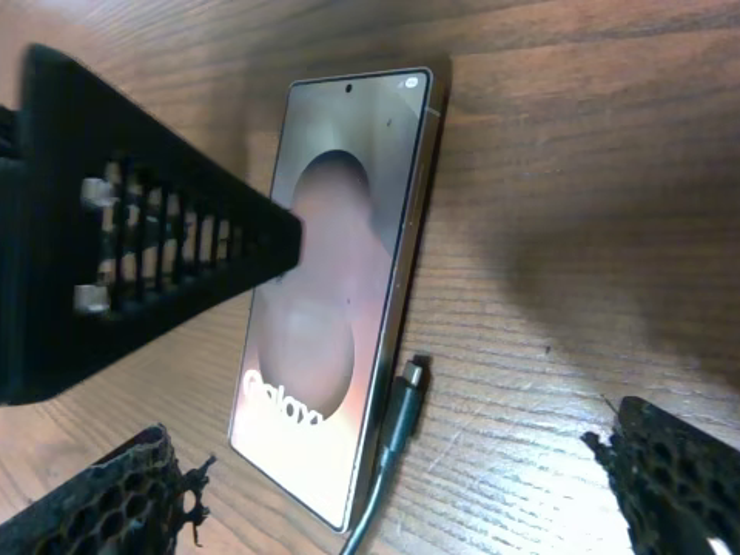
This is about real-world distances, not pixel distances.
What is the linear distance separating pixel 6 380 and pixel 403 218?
0.117 metres

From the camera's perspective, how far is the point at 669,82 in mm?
128

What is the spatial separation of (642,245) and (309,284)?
0.117m

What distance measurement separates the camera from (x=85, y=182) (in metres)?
0.096

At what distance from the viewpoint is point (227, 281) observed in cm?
12.9

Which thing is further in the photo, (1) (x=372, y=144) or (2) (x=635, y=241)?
(1) (x=372, y=144)

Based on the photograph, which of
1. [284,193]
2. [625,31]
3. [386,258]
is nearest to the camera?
[625,31]

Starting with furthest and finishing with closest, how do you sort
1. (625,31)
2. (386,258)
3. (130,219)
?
(386,258) > (625,31) > (130,219)

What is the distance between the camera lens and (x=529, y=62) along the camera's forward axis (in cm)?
15.3

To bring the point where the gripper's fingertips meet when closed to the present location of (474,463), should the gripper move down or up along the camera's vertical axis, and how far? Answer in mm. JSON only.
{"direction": "down", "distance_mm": 24}

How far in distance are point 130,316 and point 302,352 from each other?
0.095 metres

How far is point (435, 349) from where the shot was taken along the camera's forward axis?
16.8cm

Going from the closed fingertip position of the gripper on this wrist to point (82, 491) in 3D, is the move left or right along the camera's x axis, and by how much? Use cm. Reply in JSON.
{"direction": "left", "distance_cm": 4.2}

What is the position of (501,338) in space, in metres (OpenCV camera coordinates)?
(0.040, 0.019, 0.153)

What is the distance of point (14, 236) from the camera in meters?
0.087

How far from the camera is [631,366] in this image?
129 millimetres

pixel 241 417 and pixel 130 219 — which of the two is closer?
pixel 130 219

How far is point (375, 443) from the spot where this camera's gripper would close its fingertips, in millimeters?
85

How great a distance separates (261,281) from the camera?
138 millimetres

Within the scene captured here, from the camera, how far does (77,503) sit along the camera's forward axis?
0.223ft

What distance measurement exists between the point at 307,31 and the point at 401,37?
0.057 meters

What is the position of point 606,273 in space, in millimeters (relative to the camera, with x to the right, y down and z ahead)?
(64, -1, 134)

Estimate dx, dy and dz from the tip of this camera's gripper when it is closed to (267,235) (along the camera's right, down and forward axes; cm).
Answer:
(-2.9, -4.6, 4.2)

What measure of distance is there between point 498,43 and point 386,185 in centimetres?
5.8

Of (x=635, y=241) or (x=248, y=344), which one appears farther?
(x=248, y=344)

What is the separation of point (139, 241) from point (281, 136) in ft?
0.380

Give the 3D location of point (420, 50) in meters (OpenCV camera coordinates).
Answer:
(0.018, -0.083, 0.181)
